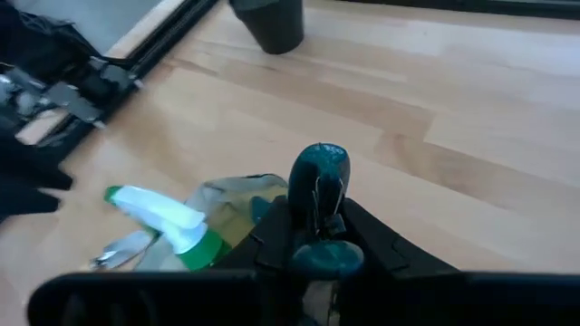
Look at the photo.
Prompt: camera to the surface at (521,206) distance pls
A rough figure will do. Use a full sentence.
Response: The estimated depth of the surface at (521,206) from the camera is 11 inches.

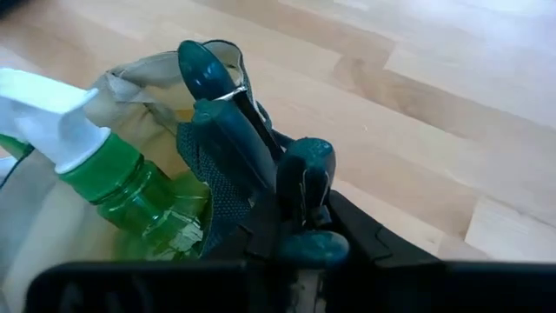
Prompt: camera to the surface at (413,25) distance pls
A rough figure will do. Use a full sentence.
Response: The estimated depth of the surface at (413,25) from the camera is 13 inches.

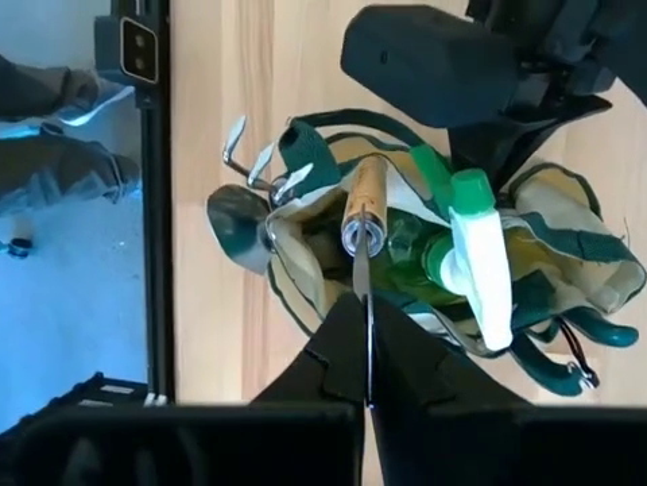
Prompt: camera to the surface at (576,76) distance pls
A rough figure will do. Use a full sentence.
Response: The estimated depth of the surface at (576,76) from the camera is 7 inches.

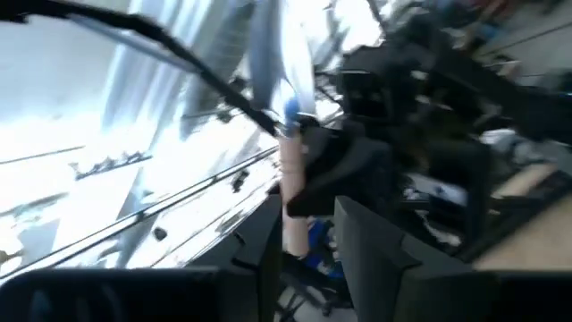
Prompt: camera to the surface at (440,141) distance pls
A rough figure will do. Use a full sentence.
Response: The estimated depth of the surface at (440,141) from the camera is 7 inches.

